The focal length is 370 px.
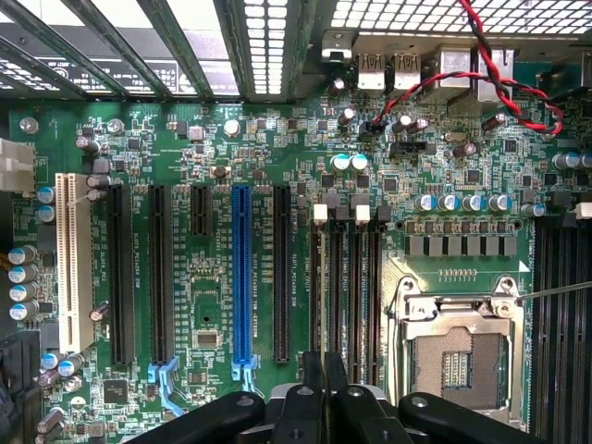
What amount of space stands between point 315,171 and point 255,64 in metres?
0.067

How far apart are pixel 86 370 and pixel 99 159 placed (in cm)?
11.0

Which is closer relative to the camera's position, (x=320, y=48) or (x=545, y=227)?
(x=320, y=48)

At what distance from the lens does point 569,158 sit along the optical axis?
19.3cm

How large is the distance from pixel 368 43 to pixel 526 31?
67mm

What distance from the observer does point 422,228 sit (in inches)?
7.75

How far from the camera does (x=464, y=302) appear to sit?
0.198 m

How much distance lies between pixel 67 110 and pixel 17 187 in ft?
0.147

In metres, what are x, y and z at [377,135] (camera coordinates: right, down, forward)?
(0.042, -0.047, 0.186)

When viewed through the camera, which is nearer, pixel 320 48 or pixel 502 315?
pixel 320 48

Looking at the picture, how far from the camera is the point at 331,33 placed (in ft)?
0.512

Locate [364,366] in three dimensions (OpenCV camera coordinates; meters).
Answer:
(0.038, 0.076, 0.196)

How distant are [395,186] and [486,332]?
0.310 ft

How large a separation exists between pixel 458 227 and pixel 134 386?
193 mm

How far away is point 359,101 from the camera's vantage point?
0.191 meters

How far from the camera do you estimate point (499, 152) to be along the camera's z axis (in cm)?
19.8

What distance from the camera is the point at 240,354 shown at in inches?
7.31

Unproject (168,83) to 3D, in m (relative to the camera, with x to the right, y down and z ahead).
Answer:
(-0.065, -0.073, 0.185)

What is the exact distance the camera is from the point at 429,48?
16.7cm

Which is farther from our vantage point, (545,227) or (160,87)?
(545,227)

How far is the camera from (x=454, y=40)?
0.525 feet
